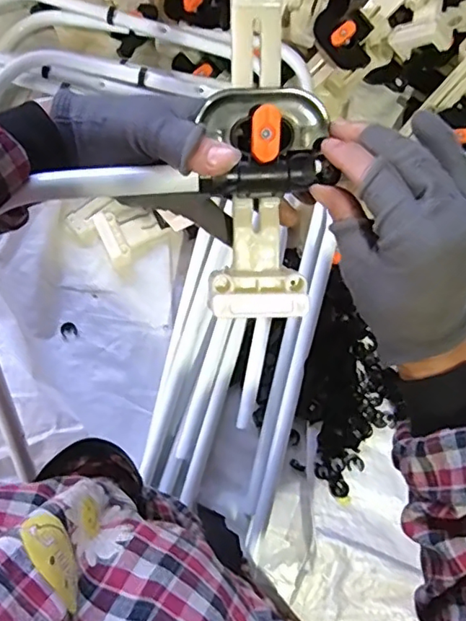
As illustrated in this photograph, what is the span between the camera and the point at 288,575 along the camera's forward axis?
1.963ft

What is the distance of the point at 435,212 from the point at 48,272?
517 mm

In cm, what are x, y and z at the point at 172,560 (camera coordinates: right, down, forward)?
(-2.7, 11.3, 24.4)

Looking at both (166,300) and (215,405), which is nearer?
(215,405)

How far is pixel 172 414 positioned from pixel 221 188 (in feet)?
1.135

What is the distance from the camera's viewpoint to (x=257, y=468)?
606mm

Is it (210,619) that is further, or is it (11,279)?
(11,279)

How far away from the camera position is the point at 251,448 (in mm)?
626

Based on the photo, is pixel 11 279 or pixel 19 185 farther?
pixel 11 279

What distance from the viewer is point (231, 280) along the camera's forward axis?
34.1 cm

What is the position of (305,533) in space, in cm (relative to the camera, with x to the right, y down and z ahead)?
(8.1, 24.8, 60.3)

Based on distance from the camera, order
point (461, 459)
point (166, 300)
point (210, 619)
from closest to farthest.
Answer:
point (210, 619) → point (461, 459) → point (166, 300)

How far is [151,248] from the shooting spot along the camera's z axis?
0.706 metres

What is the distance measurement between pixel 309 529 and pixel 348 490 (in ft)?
0.209

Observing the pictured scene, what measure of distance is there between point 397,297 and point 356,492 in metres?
0.398

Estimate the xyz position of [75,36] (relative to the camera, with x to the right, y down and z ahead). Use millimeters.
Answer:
(-220, -382, 765)

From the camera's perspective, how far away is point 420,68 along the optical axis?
2.535ft

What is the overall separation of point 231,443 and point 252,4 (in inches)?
17.80

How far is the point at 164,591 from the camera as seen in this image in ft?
0.734

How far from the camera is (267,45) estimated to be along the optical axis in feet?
1.109

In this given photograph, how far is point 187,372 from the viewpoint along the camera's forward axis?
61.3 cm

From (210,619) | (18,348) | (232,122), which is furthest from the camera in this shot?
(18,348)

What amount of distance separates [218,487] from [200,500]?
0.026 m
